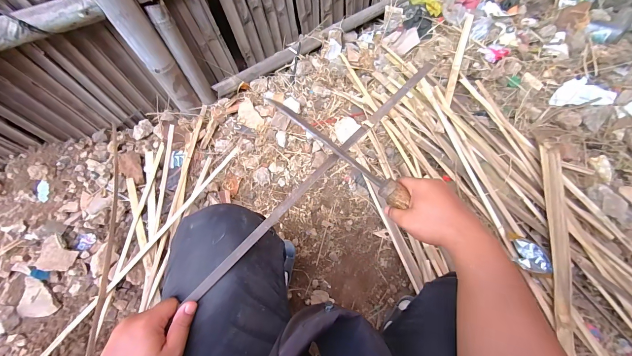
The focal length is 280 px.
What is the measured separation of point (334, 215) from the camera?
841 millimetres

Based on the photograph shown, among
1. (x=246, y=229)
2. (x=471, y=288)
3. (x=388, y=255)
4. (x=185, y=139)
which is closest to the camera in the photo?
(x=471, y=288)

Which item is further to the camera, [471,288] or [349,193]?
[349,193]

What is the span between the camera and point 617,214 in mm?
758

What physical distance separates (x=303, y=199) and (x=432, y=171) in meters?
0.39

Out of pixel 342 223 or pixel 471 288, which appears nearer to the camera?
pixel 471 288

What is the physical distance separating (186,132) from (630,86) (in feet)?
4.77

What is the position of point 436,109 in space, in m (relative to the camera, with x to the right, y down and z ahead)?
(0.364, -0.207, 0.844)

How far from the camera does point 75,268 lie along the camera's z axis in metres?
0.76

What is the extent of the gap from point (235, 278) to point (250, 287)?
0.081 ft

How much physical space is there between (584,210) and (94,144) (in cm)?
143.3

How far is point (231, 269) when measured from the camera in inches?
15.06

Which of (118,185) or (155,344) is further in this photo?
(118,185)

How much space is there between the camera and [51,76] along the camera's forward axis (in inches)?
28.15

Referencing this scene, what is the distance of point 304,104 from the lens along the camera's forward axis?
93.2 centimetres

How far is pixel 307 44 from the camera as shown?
0.97 metres

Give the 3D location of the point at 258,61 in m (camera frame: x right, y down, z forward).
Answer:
(-0.200, -0.405, 0.966)

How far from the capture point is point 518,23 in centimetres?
102.6

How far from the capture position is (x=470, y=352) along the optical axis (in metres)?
0.31

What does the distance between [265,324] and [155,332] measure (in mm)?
136

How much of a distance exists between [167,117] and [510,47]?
1.19 metres

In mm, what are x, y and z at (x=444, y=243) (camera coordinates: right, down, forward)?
(159, 80, 342)

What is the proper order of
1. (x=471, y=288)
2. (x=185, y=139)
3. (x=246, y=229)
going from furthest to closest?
(x=185, y=139)
(x=246, y=229)
(x=471, y=288)
